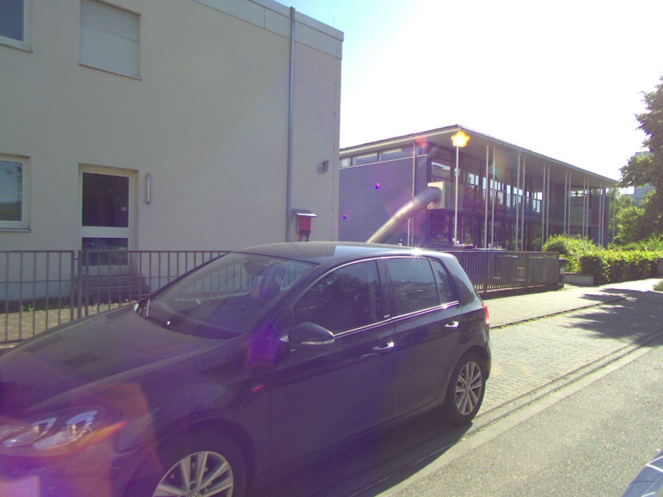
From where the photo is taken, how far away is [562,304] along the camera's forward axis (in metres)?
10.8

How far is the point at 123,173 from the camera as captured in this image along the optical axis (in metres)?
10.4

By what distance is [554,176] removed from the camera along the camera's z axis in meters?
37.0

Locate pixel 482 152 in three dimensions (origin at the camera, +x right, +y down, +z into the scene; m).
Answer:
(9.18, -5.62, 27.50)

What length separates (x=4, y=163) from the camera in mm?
10607

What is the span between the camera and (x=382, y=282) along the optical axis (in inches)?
128

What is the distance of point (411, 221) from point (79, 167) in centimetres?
1784

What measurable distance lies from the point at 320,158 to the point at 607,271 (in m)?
12.6

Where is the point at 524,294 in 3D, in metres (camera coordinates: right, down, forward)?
(5.35, 1.25, 12.64)

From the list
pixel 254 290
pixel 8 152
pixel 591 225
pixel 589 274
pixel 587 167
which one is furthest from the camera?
pixel 591 225

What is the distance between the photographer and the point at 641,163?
1861 cm

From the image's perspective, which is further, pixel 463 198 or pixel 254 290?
pixel 463 198

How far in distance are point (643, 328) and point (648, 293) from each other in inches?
288

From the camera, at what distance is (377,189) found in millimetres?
26171

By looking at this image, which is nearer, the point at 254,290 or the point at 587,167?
the point at 254,290

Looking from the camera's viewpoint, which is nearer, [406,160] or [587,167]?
[406,160]

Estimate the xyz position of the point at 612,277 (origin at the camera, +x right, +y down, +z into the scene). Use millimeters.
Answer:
(11941, 1167, 19554)

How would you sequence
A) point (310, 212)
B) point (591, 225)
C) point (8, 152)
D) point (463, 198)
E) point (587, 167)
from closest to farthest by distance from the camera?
point (8, 152)
point (310, 212)
point (463, 198)
point (587, 167)
point (591, 225)

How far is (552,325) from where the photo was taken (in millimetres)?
8481

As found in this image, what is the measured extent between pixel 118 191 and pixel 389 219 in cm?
1433

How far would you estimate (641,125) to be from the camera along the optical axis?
17.8 m

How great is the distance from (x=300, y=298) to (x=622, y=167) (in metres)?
19.5

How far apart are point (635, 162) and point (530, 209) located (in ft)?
36.8
